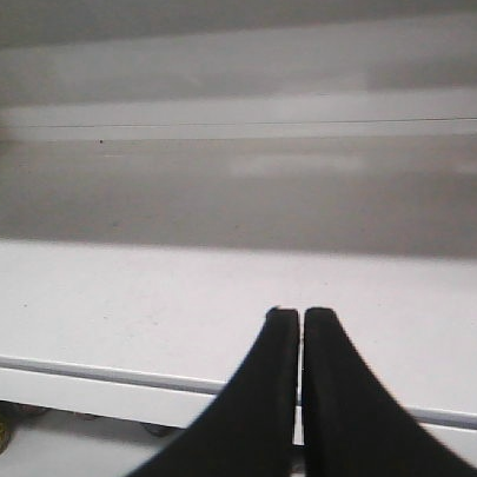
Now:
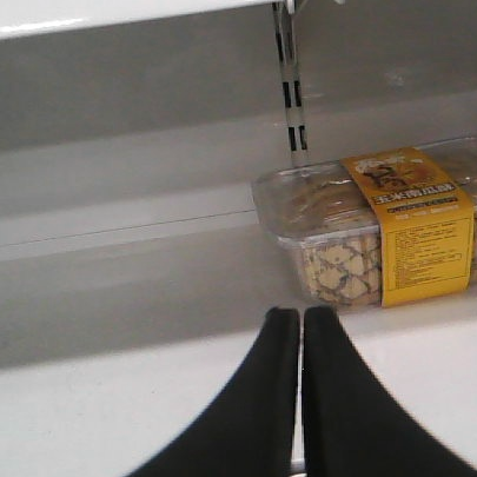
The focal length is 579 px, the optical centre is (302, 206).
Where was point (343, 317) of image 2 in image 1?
out of view
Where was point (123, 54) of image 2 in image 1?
out of view
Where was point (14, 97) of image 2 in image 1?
out of view
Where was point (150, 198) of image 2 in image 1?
[378, 93]
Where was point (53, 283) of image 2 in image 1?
[278, 169]
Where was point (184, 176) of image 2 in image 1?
[419, 72]
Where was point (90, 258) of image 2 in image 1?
[312, 148]
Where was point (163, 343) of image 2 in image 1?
[387, 255]
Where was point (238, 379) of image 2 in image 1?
on the gripper
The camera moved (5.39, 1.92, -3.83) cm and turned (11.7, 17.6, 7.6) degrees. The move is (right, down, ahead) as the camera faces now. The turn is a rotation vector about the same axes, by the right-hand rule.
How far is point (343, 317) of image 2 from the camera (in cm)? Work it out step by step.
Same point in image 1: out of view, so can't triangulate
Depth ≈ 47.9 cm
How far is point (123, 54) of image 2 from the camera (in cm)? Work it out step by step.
Same point in image 1: out of view, so can't triangulate
Depth ≈ 58.8 cm
